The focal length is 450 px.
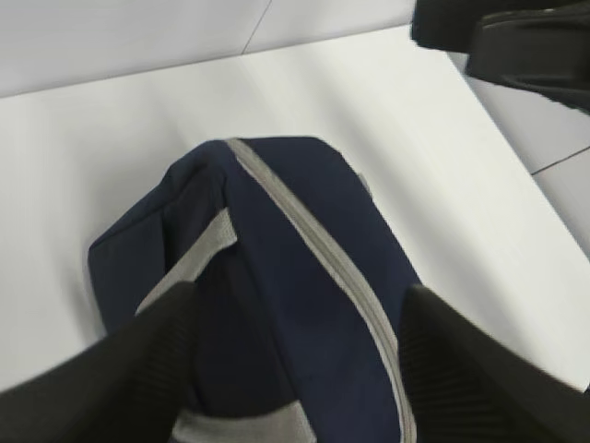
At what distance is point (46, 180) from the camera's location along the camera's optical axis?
1.322ft

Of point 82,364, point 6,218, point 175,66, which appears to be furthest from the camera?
point 175,66

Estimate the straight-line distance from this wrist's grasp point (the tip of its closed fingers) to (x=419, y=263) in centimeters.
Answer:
44.7

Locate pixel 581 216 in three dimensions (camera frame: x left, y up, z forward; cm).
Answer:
(-42.3, -1.5, 67.6)

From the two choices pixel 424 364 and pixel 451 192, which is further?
pixel 451 192

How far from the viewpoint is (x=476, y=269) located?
0.58 metres

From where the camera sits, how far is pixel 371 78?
64.2 centimetres

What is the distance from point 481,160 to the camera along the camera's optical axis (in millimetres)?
672

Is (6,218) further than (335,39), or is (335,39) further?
(335,39)

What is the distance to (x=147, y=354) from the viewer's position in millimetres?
83

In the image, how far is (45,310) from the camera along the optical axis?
363mm

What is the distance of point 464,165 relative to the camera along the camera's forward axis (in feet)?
2.12

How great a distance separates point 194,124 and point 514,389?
0.47 m

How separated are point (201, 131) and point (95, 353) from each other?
0.44 metres

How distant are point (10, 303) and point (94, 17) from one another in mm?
248

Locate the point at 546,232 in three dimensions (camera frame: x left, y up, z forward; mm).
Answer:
(-370, -38, 674)

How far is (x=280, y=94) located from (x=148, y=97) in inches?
6.21

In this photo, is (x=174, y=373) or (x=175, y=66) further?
(x=175, y=66)

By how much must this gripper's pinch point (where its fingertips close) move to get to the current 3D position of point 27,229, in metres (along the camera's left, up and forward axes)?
(0.225, 0.013, 0.260)

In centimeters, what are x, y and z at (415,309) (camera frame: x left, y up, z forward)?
(-2.8, -2.4, 10.7)

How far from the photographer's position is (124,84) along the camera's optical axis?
48.4cm

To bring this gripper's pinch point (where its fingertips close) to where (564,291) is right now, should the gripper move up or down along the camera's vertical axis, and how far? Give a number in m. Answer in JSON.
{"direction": "down", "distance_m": 0.087}

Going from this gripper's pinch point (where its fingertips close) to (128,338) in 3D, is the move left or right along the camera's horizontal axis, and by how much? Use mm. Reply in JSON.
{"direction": "left", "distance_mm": 33}

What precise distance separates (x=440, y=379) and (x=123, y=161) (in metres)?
0.41

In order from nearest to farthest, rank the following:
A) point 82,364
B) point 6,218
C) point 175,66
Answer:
1. point 82,364
2. point 6,218
3. point 175,66

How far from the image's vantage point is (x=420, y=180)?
0.60m

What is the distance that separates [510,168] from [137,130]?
1.774 feet
